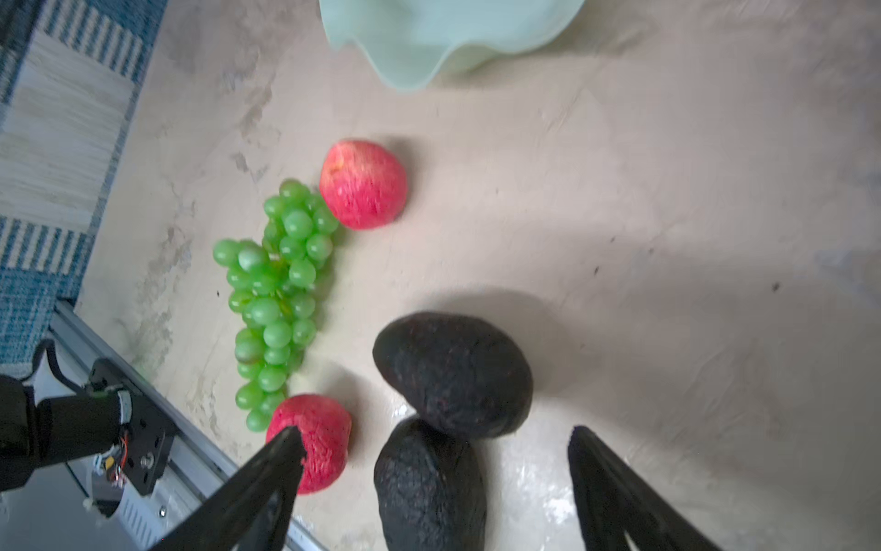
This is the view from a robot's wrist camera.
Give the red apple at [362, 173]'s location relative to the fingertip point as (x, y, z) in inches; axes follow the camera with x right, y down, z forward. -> (-1.8, -4.3, 4.0)
